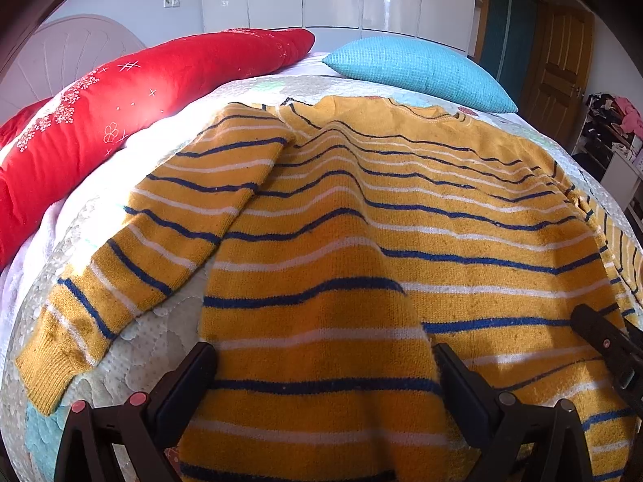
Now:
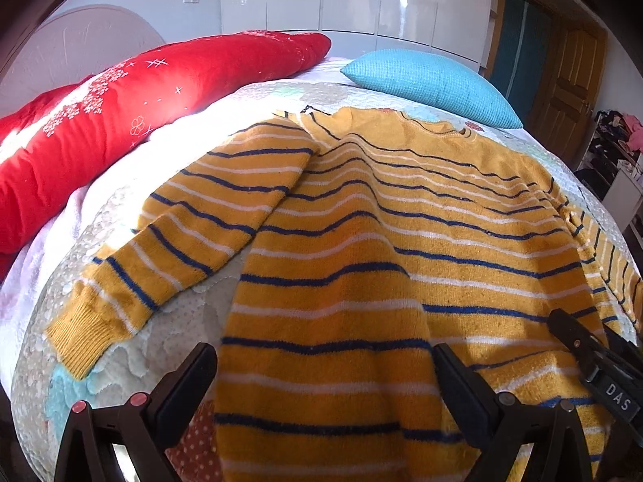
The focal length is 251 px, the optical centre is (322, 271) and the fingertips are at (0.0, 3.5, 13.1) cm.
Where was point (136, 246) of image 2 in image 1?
[92, 265]
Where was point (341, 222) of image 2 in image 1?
[320, 222]
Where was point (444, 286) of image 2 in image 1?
[449, 296]
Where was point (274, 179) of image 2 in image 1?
[242, 175]
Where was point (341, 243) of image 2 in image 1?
[319, 248]
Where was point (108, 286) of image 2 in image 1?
[67, 311]
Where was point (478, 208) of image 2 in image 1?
[482, 195]
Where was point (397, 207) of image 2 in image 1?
[388, 199]
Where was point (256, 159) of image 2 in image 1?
[225, 155]
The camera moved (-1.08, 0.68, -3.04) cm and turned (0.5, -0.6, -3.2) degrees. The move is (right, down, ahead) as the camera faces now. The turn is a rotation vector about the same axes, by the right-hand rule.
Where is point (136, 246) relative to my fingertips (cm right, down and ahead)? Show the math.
Match in image 1: (92, 265)
Lens distortion: too large to triangulate
Estimated depth ~ 14.2 cm
Right of the camera ~ -13.4 cm
Down from the camera ~ -1.8 cm
From the fingertips = (right, down, depth) - fingertips = (-13.4, -1.8, 14.2) - (0.0, 3.5, 13.1) = (-13.4, -5.3, 1.1) cm
Between the fingers? no
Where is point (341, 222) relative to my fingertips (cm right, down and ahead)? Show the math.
Match in image 1: (320, 222)
Lens distortion: small
With the camera's turn undone = (320, 222) rotated by (-0.5, 0.6, 3.2) degrees = (325, 224)
Shift in x = 325 - 341 = -16 px
Pixels from centre = 325 - 322 = 3 px
Depth = (focal length * move right - pixels from centre * move ahead) / shift = (251 * (-1.08) - 3 * (-3.04)) / (-16) = (-271.08 - (-9.12)) / (-16) = -261.96 / (-16) = 16.4 cm
Right of the camera = (x - centre x) * depth / focal length = (341 - 322) * 16.4 / 251 = 1.2 cm
Down from the camera = (y - centre y) * depth / focal length = (222 - 271) * 16.4 / 251 = -3.2 cm
From the fingertips = (right, down, depth) - fingertips = (1.2, -3.2, 16.4) - (0.0, 3.5, 13.1) = (1.2, -6.7, 3.3) cm
Between the fingers? no
